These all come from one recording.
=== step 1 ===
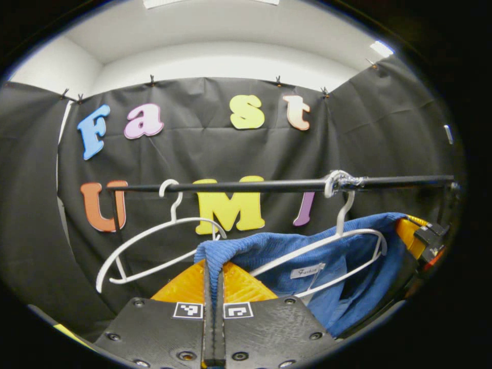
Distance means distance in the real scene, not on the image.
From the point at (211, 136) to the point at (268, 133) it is 27.3 cm.
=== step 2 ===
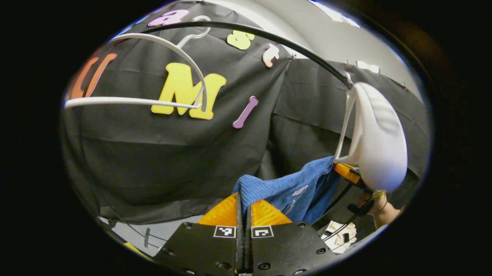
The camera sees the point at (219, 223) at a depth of 7.5 cm.
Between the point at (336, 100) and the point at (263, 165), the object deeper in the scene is the point at (263, 165).
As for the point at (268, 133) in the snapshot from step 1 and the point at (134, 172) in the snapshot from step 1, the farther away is the point at (268, 133) in the snapshot from step 1.
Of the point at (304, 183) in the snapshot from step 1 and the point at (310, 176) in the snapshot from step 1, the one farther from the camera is the point at (310, 176) in the snapshot from step 1.
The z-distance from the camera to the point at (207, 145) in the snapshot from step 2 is 66.7 cm.
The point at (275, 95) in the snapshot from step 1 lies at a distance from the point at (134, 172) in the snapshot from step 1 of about 84.8 cm.
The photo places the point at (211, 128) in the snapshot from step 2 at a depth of 62.4 cm.
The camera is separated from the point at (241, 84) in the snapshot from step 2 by 63.4 cm.
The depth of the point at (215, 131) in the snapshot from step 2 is 64.8 cm.
